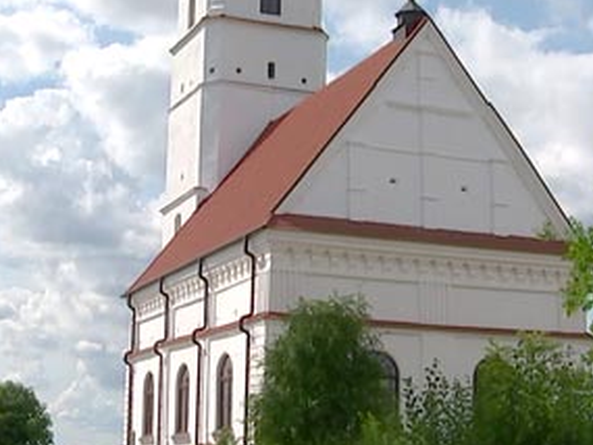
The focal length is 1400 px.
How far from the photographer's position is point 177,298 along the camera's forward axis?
4102 cm

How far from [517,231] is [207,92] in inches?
533

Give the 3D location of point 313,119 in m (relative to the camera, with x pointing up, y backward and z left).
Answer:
(2.84, -38.53, -0.46)

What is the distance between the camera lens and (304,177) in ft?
110

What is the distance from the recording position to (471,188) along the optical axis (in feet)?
115

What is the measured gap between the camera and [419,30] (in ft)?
116

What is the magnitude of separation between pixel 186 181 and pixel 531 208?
1405 centimetres

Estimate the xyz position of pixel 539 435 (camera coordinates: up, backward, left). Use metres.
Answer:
(-1.84, -12.26, -2.11)

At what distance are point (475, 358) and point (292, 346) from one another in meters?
6.80

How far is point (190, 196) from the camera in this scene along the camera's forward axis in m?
45.2

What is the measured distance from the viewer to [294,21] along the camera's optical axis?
45281 millimetres

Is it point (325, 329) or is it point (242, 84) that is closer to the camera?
point (325, 329)

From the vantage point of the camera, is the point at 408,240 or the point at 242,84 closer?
the point at 408,240

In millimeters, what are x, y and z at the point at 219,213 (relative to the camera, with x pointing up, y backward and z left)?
(273, -40105, 2210)

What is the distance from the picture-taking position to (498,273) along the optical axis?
3447cm

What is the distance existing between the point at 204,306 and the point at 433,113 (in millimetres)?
8293

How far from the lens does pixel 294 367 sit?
94.0 ft

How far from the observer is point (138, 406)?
4536cm

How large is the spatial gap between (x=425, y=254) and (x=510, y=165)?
3.73 meters

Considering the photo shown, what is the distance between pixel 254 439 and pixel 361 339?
3044 millimetres
